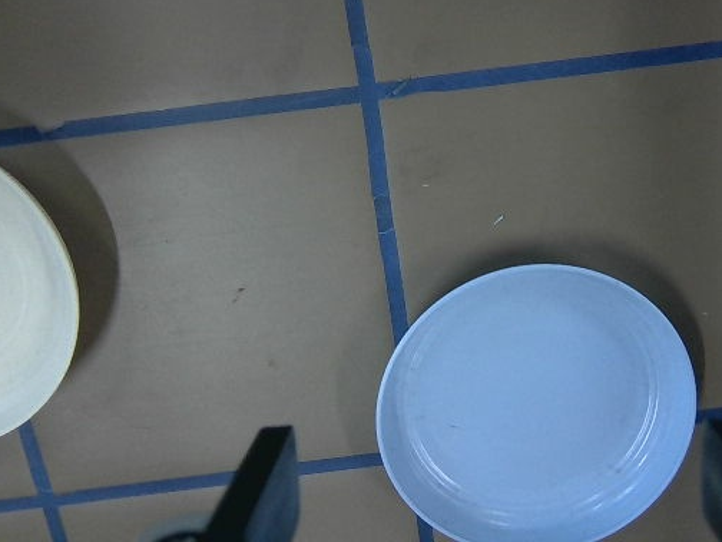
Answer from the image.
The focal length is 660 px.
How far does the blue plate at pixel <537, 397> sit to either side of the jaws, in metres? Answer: right: 0.047 metres
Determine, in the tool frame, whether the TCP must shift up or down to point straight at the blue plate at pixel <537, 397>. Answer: down
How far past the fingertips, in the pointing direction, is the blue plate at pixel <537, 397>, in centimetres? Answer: 26.7 centimetres
